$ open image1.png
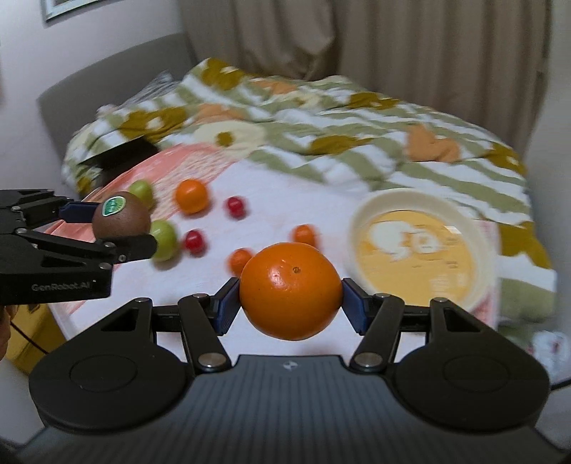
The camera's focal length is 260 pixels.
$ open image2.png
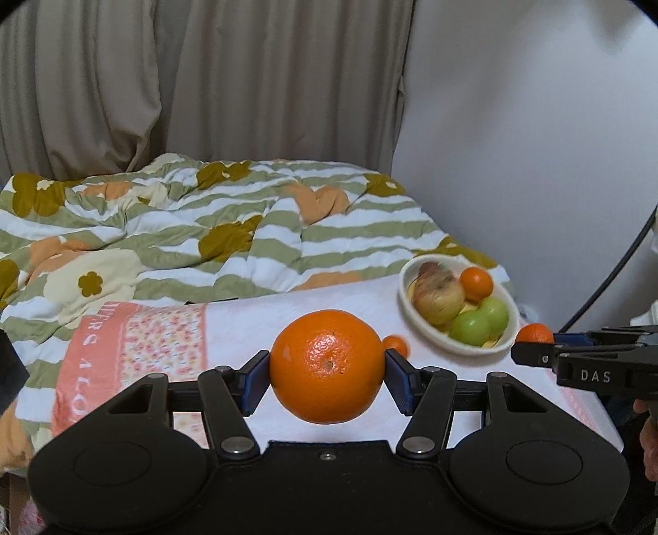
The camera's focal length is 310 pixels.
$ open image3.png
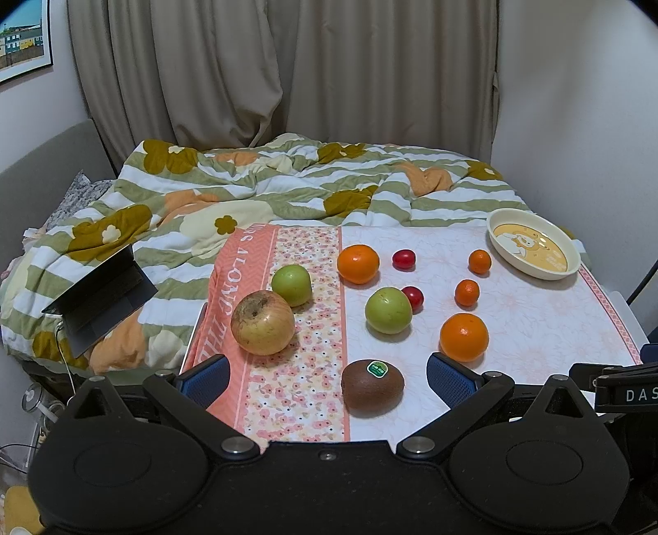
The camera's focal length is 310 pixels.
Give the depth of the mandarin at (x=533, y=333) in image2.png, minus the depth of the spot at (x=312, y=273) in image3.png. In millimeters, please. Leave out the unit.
-249
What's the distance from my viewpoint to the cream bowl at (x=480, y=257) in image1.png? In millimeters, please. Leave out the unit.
277
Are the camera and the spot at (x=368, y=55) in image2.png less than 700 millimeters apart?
No.
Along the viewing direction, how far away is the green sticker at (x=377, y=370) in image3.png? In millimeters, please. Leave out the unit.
283
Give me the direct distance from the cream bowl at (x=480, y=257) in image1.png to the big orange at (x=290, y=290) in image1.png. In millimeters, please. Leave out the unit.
295
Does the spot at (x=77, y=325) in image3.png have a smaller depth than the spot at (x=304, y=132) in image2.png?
Yes.
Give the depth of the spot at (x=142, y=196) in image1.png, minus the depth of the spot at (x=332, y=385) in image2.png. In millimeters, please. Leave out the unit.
258
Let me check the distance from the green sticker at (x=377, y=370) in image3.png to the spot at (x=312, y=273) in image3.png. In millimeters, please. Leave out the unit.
202
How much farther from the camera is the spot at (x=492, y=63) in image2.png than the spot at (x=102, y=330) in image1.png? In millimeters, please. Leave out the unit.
669
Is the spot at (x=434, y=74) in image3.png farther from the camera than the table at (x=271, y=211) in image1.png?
Yes.
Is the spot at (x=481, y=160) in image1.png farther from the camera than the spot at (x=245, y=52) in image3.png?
No.
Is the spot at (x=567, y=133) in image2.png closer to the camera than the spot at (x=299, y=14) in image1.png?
Yes.
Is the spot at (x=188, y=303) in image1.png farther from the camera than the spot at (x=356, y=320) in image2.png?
No.
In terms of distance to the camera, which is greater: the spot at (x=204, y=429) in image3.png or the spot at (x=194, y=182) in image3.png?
spot at (x=194, y=182) in image3.png
